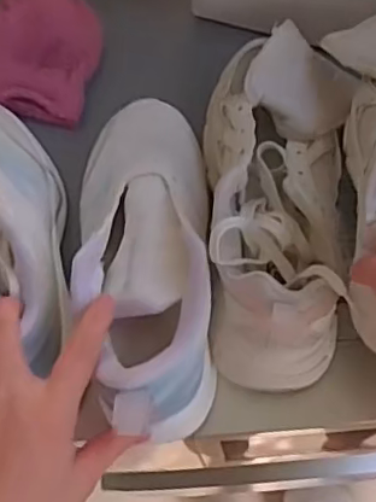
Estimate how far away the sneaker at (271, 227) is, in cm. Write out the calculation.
Opposite edges: (287, 19), (266, 390)
Physical span across the line of sight ≈ 26.1 cm
Span in pixels = √((287 - 266)² + (390 - 19)²) = 372 px
Focal length ≈ 680 px
Depth = focal length × physical span / span in pixels = 680 × 26.1 / 372 = 47.7 cm
